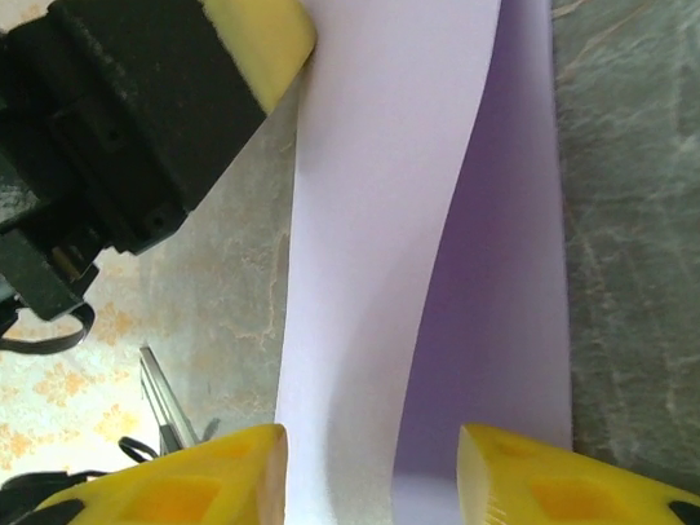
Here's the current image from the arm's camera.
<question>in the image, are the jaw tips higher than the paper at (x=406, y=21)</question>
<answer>no</answer>
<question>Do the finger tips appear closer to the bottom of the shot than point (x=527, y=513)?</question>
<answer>no</answer>
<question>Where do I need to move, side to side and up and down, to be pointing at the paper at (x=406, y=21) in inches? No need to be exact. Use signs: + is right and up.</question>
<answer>[0, 3]</answer>
